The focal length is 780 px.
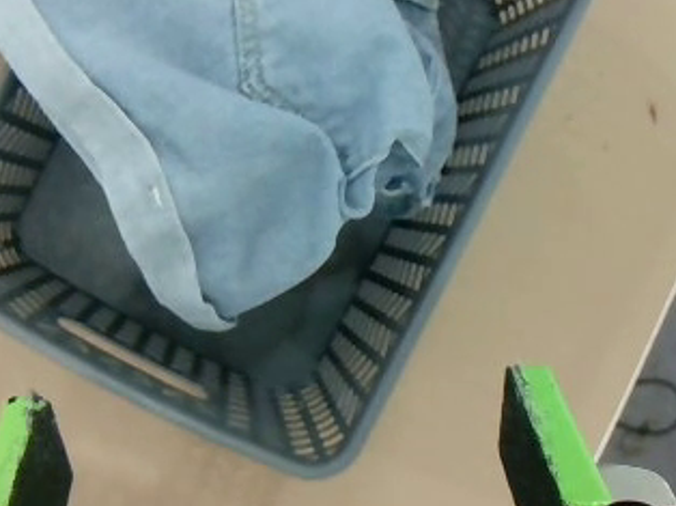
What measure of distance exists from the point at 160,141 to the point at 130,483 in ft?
0.835

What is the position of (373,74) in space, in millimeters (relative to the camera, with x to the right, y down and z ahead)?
(14, -72, 312)

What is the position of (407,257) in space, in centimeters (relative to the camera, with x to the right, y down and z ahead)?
(3.6, 0.2, 41.0)

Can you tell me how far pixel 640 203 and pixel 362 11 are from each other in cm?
27.5

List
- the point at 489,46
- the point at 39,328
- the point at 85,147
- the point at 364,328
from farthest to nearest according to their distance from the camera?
the point at 489,46
the point at 364,328
the point at 39,328
the point at 85,147

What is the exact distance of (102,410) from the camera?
1.490 ft

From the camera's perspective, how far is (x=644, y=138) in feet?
1.622

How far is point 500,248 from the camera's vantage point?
485mm

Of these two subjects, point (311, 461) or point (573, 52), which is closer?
point (311, 461)

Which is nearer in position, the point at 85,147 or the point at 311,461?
the point at 85,147

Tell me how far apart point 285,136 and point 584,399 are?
303 millimetres

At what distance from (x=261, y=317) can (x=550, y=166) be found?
20.5cm

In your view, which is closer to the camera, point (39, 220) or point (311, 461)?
point (311, 461)

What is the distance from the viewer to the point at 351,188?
0.321 meters

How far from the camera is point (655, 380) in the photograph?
1.492 m

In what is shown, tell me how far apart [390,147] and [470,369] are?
0.217 meters

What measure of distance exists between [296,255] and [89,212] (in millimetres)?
171

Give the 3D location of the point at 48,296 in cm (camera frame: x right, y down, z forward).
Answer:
(-15.1, 2.4, 39.0)

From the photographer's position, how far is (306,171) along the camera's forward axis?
0.314 meters

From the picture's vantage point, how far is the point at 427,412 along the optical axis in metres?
0.484

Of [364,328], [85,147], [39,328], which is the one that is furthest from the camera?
[364,328]

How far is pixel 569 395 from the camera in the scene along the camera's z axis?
49.8 cm

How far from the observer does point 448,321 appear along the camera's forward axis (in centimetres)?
48.3
